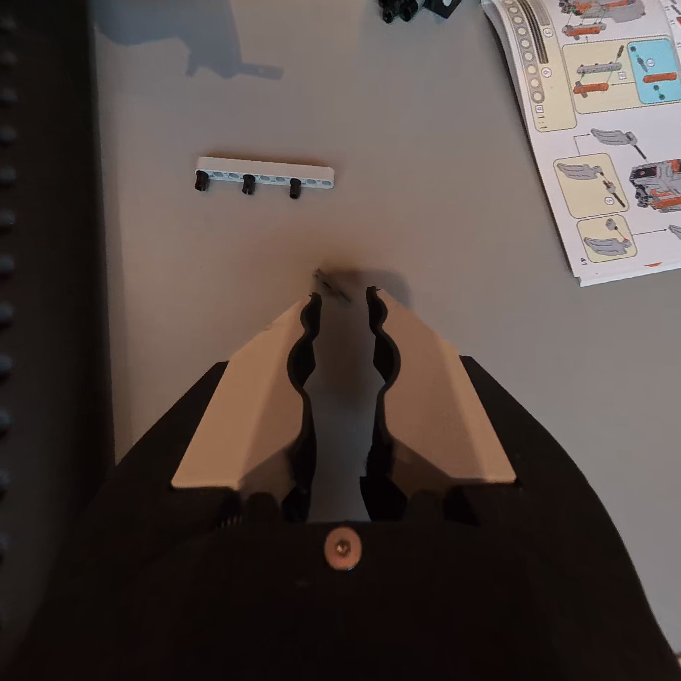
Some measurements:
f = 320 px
Operator: Estimate the depth separation of the spot at pixel (51, 99) relative to the spot at pixel (411, 421). Use centimetres. Leave out the unit.
Robot: 8
Operator: Please report the distance between the lens and the spot at pixel (61, 12). Use centimetres. Leave out the unit.
Robot: 17
Operator: For this image, determine the depth of the spot at pixel (373, 47). Use centimetres. Leave out the unit.
Robot: 18
Operator: How far is the spot at pixel (256, 71) from me, looking through this camera? Use centimetres. Leave out the unit.
Robot: 18
Operator: what is distance of the spot at pixel (212, 306) to the camera
Use centimetres. Leave out the unit.
Robot: 16
Operator: How far apart, point to point, are the spot at pixel (411, 421) and the spot at pixel (256, 71)? Use centimetres. Leave out the unit.
Robot: 21
